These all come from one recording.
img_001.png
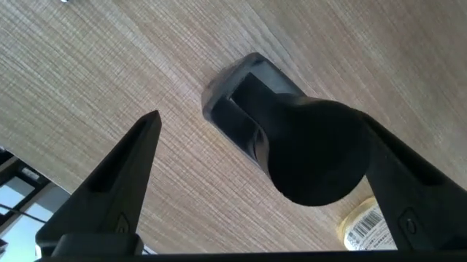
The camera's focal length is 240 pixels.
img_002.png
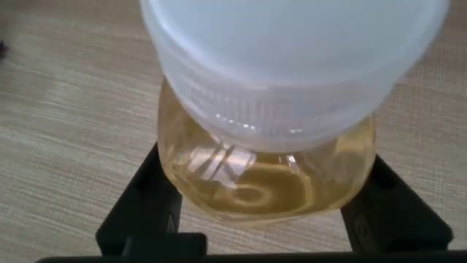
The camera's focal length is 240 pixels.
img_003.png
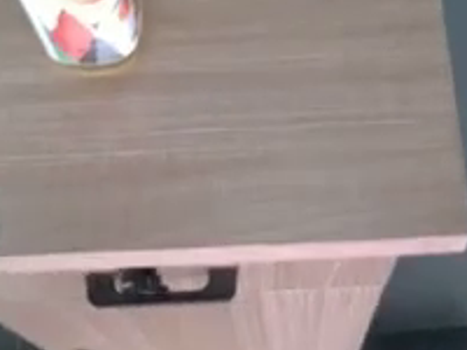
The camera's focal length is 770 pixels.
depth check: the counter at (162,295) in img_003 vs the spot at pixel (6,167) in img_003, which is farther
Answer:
the counter at (162,295) in img_003
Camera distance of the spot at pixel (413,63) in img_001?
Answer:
8.5 inches
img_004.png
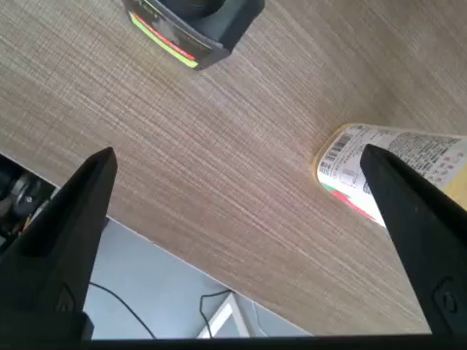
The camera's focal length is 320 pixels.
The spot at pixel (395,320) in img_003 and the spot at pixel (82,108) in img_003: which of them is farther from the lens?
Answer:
the spot at pixel (395,320) in img_003
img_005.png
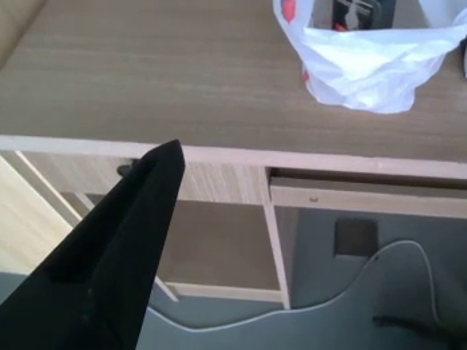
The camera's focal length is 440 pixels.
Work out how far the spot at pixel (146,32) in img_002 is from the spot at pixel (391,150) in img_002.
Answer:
10.6 inches
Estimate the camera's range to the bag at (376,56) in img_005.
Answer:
14.3 inches
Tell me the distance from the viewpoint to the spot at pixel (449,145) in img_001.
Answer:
9.3 inches
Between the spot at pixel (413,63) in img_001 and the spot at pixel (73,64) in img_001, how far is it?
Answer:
11.2 inches
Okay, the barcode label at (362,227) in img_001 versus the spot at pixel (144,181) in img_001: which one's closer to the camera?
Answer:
the spot at pixel (144,181) in img_001
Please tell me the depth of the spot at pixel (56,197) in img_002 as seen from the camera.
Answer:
8.3 inches
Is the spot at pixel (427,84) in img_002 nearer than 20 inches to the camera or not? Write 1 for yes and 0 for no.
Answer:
1
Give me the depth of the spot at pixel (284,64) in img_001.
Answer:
7.7 inches
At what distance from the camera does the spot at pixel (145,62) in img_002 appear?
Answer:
9.8 inches
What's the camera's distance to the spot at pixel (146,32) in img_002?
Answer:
10.3 inches
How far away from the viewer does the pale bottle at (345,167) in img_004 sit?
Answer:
9.0 inches
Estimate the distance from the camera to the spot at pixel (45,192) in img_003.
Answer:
18.7 inches
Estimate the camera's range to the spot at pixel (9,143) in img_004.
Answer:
8.4 inches
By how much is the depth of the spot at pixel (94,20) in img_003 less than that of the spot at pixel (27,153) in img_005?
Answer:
3.9 inches
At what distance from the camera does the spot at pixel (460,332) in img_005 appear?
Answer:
37.6 inches
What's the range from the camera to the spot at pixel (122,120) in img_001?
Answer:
7.3 inches
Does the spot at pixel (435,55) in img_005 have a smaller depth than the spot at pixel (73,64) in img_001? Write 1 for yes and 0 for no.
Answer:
0
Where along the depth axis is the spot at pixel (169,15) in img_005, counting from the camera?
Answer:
23.2 inches
